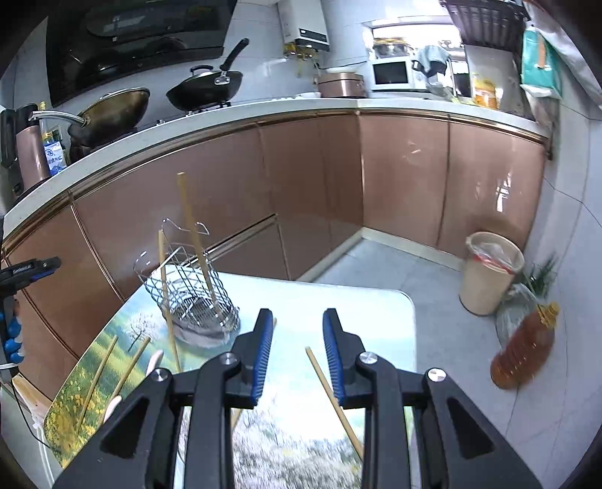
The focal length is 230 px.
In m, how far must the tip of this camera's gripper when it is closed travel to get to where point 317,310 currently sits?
0.247

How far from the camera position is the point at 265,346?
0.094m

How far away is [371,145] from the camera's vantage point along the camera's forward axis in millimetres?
1006

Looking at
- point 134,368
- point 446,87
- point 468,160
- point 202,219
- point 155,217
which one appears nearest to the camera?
point 134,368

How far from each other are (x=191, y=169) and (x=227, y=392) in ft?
1.951

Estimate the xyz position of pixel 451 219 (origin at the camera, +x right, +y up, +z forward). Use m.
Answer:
(0.708, 0.160, 0.891)

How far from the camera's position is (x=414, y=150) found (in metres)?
0.863

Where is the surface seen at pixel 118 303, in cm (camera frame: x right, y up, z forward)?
(-48.5, -13.5, 47.5)

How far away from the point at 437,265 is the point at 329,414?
1.101 meters

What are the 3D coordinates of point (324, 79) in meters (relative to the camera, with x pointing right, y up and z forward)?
(0.174, 1.145, 1.197)

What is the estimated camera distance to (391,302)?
0.356m

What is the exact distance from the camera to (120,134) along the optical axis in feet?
1.707

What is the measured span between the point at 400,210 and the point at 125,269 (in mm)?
1171

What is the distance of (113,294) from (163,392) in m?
0.601

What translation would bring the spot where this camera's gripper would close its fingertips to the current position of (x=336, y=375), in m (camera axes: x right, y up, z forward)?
(0.013, -0.010, -0.051)

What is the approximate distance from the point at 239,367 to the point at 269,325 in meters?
0.035

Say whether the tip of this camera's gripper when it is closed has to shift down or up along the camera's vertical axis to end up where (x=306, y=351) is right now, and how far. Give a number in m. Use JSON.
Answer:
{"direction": "down", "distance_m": 0.101}

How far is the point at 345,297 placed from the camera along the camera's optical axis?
38.2cm

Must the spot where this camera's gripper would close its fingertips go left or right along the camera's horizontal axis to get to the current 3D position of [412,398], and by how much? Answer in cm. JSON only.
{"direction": "right", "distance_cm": 3.8}

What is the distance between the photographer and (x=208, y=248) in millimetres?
646

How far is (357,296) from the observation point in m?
0.380

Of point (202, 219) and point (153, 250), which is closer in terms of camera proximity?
point (153, 250)

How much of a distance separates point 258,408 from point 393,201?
1.103 metres

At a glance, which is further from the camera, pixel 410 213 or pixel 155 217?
pixel 410 213

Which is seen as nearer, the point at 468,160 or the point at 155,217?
the point at 155,217

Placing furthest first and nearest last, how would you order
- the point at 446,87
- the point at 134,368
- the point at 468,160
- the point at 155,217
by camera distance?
the point at 446,87 → the point at 468,160 → the point at 155,217 → the point at 134,368

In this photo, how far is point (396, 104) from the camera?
79.7cm
